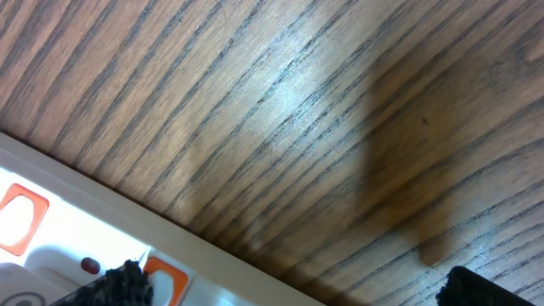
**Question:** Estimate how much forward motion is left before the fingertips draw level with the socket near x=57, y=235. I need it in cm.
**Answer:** Roughly 1.0 cm

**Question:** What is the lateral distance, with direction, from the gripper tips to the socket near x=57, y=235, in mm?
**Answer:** 80 mm left

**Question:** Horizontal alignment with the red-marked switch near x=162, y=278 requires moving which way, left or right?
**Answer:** Left

